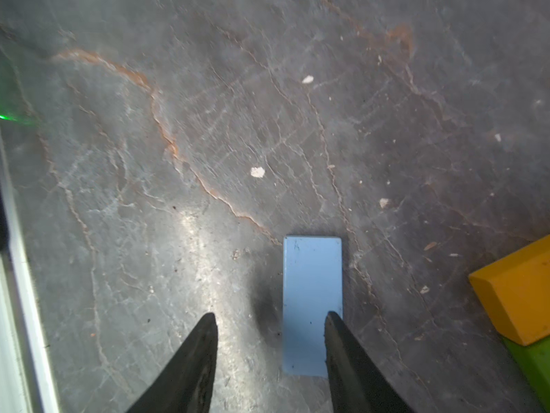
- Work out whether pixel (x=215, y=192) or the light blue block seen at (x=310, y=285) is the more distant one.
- My answer is pixel (x=215, y=192).
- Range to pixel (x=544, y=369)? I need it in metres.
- 0.103 m, roughly.
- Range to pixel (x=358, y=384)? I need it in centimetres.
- 6.3 cm from the camera.
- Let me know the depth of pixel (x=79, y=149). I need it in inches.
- The depth is 5.7 in.
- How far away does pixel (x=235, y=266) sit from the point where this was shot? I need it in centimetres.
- It's about 13.2 cm away.
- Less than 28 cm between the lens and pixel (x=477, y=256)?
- yep
